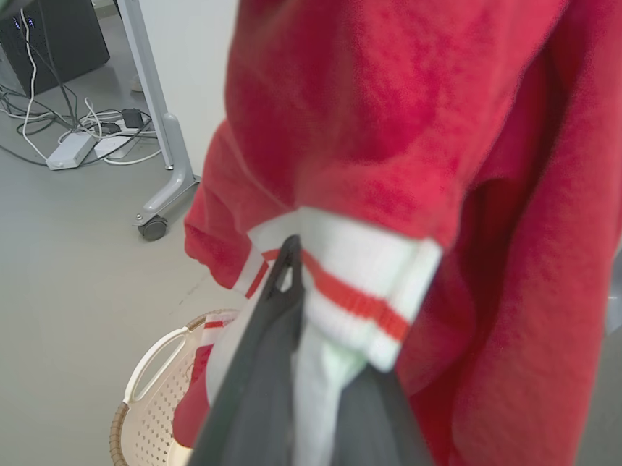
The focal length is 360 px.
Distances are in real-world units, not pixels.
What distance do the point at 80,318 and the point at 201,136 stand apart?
45.5 centimetres

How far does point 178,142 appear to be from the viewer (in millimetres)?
843

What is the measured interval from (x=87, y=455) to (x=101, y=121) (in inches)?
44.10

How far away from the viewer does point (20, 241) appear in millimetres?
848

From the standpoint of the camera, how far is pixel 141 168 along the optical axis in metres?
1.081

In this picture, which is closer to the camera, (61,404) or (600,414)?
(600,414)

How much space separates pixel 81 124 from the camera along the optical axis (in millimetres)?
1247

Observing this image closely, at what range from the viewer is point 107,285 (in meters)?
0.744

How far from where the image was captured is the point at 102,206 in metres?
0.941

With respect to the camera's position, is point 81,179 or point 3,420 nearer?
point 3,420

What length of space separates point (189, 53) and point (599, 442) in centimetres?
85.4

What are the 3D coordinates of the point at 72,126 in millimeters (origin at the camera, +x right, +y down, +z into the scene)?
(-859, -385, 1251)

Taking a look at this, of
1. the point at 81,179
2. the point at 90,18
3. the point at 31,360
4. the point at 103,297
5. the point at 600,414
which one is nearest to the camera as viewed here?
the point at 600,414

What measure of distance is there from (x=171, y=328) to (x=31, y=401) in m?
0.241

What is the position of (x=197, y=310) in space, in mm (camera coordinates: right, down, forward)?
(-224, 153, 696)

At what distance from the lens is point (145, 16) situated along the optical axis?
2.188 feet

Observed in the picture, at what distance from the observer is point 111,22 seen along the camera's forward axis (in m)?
2.300

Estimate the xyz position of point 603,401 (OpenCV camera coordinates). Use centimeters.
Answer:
(32.2, 18.6, 37.3)

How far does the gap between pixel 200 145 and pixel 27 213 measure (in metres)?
0.528

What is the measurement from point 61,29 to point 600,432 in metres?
2.162

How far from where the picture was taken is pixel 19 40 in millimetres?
1336

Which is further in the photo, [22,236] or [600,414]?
[22,236]

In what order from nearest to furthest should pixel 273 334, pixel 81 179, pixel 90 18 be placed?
pixel 273 334 → pixel 81 179 → pixel 90 18
